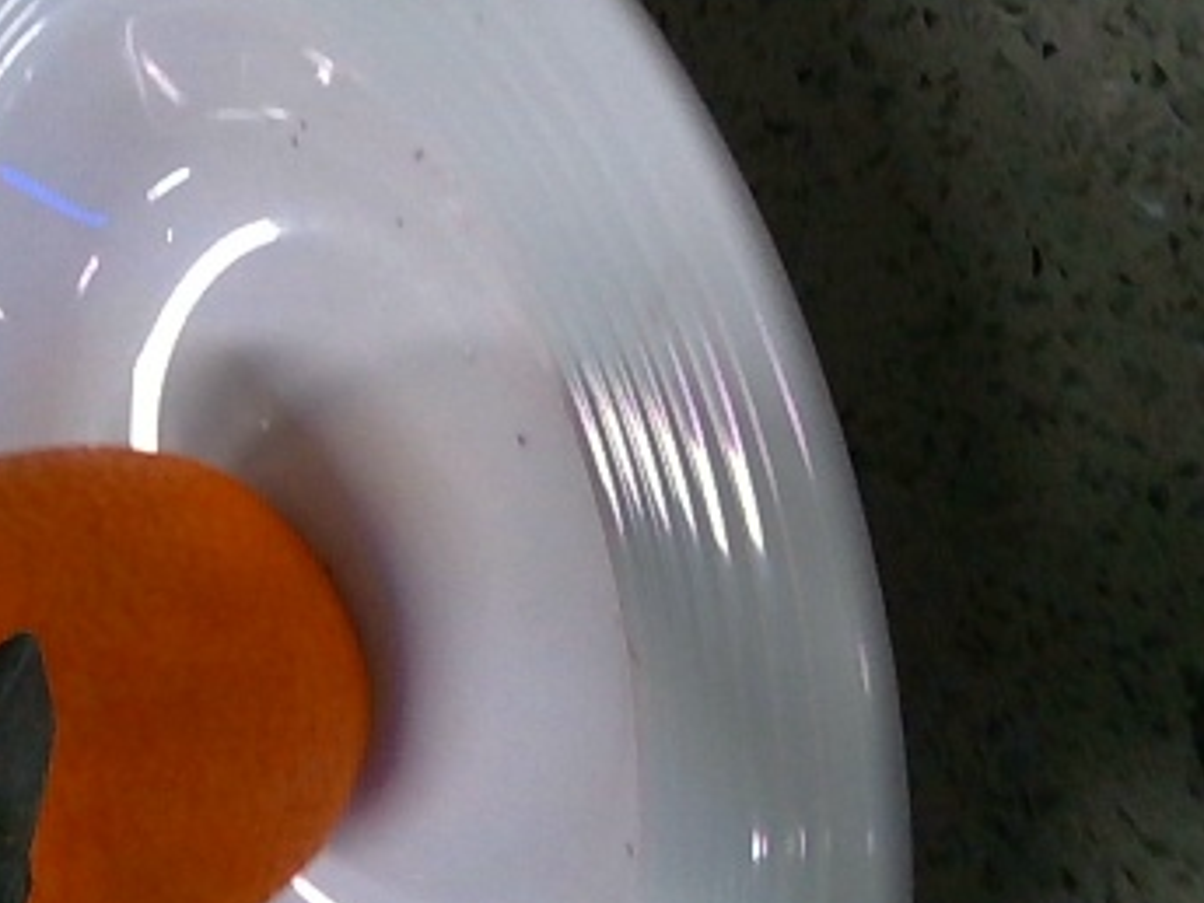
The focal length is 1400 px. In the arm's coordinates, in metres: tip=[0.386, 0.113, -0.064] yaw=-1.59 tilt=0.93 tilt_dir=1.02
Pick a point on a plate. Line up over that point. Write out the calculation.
Plate: pixel (274, 148)
Going straight down, the gripper lands at: (735, 627)
Gap right in the image ~ -0.091 m
Gap up in the image ~ 0.040 m
Image right, in the arm's axes = (cos(yaw), sin(yaw)) = (cos(-1.59), sin(-1.59)) = (-0.019, -1.000)
Image up, in the arm's axes = (-sin(yaw), cos(yaw)) = (1.000, -0.019)
Move = gap right * image right + gap up * image up = -0.091 * (-0.019, -1.000) + 0.040 * (1.000, -0.019) = (0.042, 0.090) m
Goal = tip + move = (0.386, 0.113) + (0.042, 0.090) = (0.428, 0.203) m
Length of the move = sqrt(0.042**2 + 0.090**2) = 0.099 m
Lined up before the move (within 0.02 m)? 0.099 >= 0.02, so no
